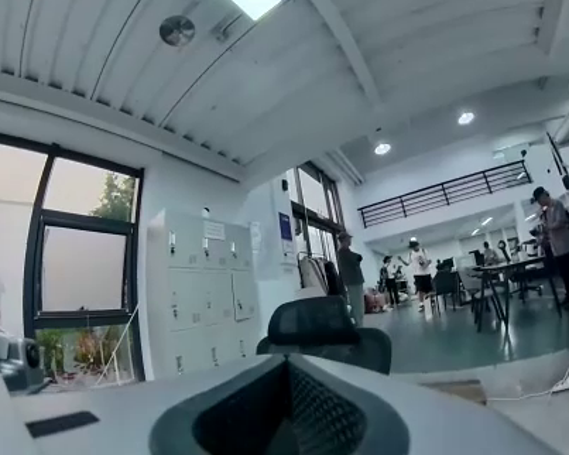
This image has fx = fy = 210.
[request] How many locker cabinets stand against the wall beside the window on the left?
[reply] One
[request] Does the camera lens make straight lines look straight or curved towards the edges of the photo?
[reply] Curved, like a fisheye lens
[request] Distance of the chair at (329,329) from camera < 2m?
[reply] yes
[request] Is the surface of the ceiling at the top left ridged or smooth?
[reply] Ridged
